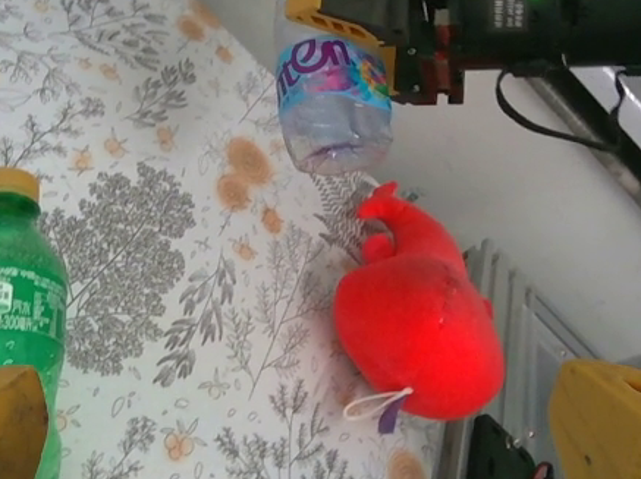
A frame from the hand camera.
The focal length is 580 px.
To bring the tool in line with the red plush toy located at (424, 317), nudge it right.
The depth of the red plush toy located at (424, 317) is 37.5 centimetres.
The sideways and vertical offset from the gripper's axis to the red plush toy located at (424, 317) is 8.6 centimetres to the right and 17.1 centimetres down.
